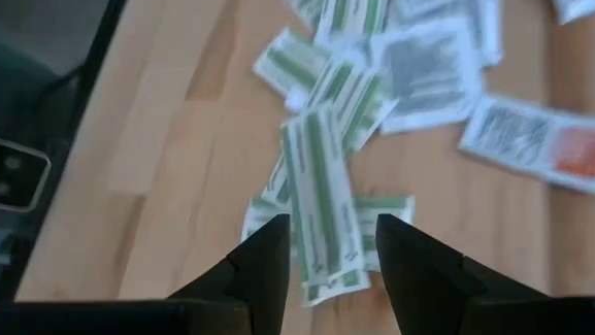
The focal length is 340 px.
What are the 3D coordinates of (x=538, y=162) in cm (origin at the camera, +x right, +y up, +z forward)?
(10.5, 0.2, 14.1)

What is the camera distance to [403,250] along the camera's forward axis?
81 mm

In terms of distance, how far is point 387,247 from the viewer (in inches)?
3.65

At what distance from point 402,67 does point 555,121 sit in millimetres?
74

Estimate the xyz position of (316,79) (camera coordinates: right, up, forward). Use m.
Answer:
(0.011, 0.050, 0.192)

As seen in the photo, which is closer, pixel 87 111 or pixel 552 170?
pixel 552 170

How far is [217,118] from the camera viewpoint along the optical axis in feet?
0.721

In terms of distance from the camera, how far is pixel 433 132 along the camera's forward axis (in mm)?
164

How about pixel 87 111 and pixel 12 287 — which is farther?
pixel 87 111

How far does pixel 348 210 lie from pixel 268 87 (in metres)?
0.096

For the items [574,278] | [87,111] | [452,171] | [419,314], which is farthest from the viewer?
[87,111]

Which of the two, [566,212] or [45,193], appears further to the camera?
[45,193]

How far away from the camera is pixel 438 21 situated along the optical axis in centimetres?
17.7

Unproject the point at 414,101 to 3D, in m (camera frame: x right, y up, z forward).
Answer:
(0.059, 0.033, 0.168)

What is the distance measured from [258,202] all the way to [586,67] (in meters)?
0.171

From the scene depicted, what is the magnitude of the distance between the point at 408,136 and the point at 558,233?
0.245 ft

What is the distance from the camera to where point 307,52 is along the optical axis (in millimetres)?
202

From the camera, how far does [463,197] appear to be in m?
0.149

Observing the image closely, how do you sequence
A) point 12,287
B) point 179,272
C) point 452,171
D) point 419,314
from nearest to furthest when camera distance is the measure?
point 419,314 < point 452,171 < point 179,272 < point 12,287

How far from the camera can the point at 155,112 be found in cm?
24.4

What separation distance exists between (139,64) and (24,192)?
4.91 inches

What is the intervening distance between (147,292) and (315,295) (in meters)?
0.104

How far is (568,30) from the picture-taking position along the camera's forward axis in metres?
0.154
